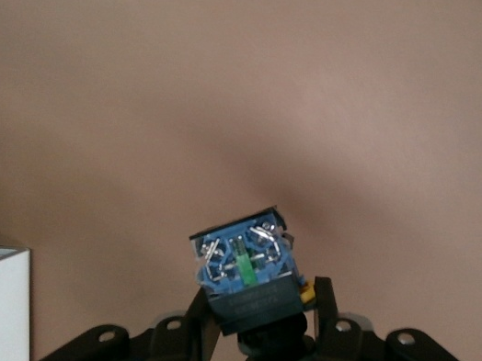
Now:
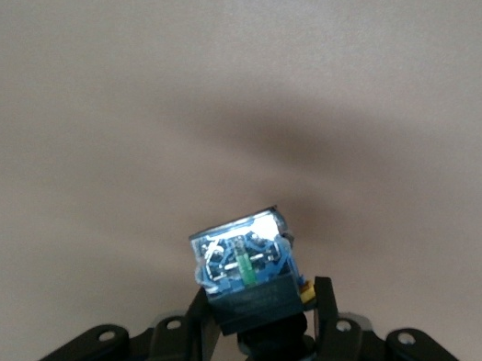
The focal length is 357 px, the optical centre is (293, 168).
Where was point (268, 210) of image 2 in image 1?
moved
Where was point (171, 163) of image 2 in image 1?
[375, 308]
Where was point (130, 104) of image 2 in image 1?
[363, 267]
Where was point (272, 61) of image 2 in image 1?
[459, 269]
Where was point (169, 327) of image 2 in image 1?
on the gripper
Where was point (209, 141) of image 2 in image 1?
[404, 302]
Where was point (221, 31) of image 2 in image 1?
[435, 244]
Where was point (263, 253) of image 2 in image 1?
moved
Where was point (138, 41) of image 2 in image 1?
[383, 235]
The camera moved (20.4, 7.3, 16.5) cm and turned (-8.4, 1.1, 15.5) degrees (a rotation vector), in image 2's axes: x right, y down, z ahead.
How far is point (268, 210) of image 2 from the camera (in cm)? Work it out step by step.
Match in image 1: it moved, so can't triangulate
Depth ≈ 14.1 cm
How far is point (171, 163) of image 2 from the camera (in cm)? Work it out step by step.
Match in image 1: (375, 308)
Lens distortion: small
With the camera's turn undone = (375, 308) rotated by (8.4, -1.1, -15.5) degrees = (391, 226)
Parallax in x = 391 - 171 = 220 px
Pixels from centre = 391 - 293 = 98 px
Depth = (focal length * move right - pixels from centre * move ahead) / parallax = (357 * 20.4 - 98 * 16.5) / 220 = (7282.8 - 1617) / 220 = 5665.8 / 220 = 25.8 cm
